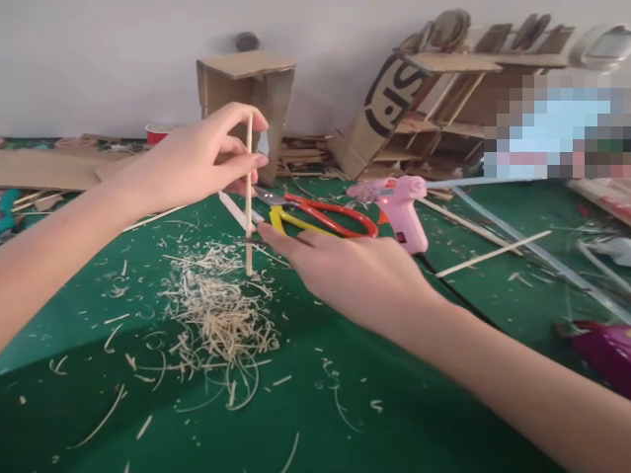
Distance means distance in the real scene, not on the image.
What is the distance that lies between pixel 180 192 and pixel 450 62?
1.157 ft

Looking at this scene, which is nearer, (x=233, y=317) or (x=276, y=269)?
(x=233, y=317)

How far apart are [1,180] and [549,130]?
0.772 m

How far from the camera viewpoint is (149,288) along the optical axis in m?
0.264

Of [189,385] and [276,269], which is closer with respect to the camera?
[189,385]

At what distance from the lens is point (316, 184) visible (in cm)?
47.9

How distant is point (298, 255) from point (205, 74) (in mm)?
272

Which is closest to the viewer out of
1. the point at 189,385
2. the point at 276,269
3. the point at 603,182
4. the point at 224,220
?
the point at 189,385

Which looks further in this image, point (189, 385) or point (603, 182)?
point (603, 182)

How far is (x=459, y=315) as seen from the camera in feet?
0.798

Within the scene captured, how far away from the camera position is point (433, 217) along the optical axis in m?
0.455

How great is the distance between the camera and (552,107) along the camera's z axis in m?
0.547

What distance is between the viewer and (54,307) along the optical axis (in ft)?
0.734

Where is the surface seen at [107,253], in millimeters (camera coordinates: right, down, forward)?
(-217, 26, 284)

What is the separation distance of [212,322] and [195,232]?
0.465ft

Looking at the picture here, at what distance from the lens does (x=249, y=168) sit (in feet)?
0.759

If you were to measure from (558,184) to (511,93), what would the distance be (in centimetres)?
19.8

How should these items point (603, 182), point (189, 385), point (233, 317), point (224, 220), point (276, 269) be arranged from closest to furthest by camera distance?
point (189, 385) → point (233, 317) → point (276, 269) → point (224, 220) → point (603, 182)

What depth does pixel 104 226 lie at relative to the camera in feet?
0.515

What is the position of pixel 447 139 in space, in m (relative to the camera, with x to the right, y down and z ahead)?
(0.183, -0.191, 0.525)

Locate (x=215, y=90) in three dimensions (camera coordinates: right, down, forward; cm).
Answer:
(-10.8, -21.8, 31.8)

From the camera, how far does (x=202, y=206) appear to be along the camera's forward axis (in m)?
0.376

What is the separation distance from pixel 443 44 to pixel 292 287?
377mm
